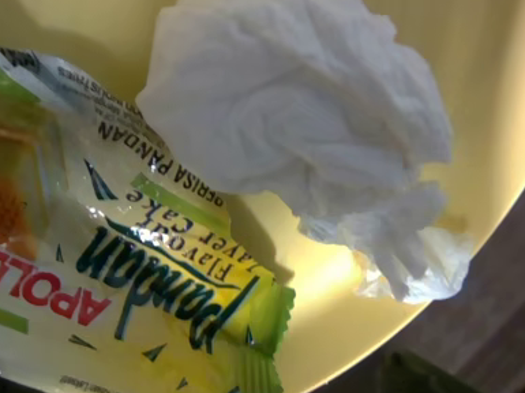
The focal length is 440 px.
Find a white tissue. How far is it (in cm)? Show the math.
Position in the image: (289, 101)
Edges: (282, 197), (388, 19)
Apparent size = √((388 − 282)² + (197 − 19)²) = 207 px
True size ≈ 3.5 cm
Distance from the camera = focal length × true size ÷ apparent size = 440 × 3.5 ÷ 207 = 7.4 cm
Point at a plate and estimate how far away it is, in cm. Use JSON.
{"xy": [503, 26], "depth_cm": 10.4}
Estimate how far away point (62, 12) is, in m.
0.079
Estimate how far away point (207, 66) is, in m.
0.069
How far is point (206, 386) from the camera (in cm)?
9.4
